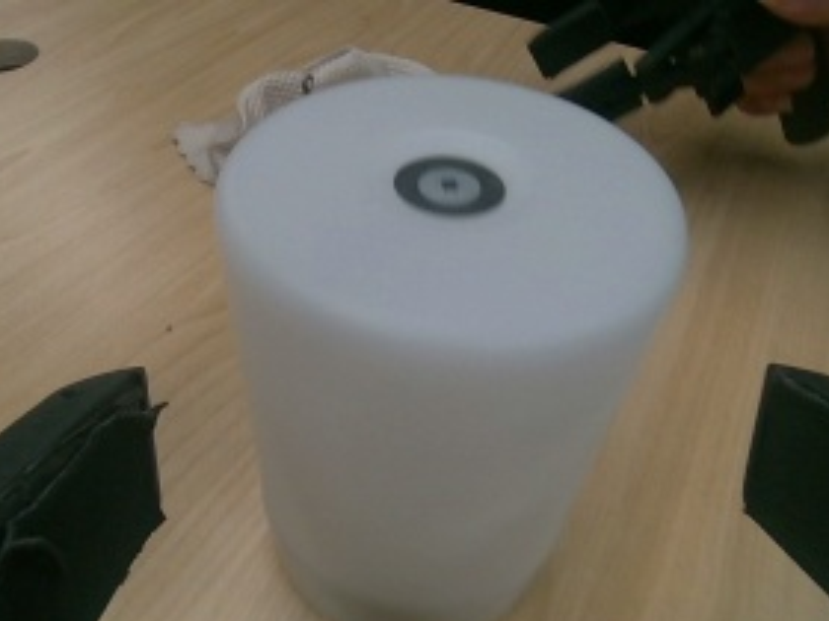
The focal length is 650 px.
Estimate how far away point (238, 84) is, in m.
0.38
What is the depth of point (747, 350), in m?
0.26
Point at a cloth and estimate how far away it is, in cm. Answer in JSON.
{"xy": [205, 140], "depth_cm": 33.8}
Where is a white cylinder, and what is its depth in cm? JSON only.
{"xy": [448, 217], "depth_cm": 10.8}
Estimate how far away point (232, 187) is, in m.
0.11
